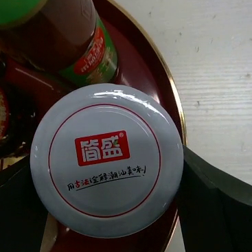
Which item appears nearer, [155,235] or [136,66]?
[155,235]

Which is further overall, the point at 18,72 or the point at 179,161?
the point at 18,72

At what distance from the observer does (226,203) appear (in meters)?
0.071

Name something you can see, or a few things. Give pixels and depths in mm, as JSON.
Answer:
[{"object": "tray", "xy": [141, 63], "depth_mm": 220}, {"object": "grey-lidded jar", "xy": [106, 153], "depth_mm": 101}]

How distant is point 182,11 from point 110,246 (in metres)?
0.201

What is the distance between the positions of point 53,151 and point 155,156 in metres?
0.039

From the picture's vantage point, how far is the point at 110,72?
19.6cm

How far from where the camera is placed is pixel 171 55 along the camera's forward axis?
0.736ft

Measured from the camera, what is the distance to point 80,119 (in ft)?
0.337

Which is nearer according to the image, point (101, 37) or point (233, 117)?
point (101, 37)

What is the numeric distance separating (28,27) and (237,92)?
0.170 meters

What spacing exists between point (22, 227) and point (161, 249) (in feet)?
0.449

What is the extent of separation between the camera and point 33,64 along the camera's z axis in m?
0.134

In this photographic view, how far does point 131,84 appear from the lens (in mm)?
224

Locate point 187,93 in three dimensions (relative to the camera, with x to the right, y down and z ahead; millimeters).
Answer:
(50, -26, 220)

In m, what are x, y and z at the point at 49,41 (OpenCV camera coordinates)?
(-0.034, -0.037, 0.117)

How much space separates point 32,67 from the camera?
140 mm

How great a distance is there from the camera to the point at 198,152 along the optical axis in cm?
21.6
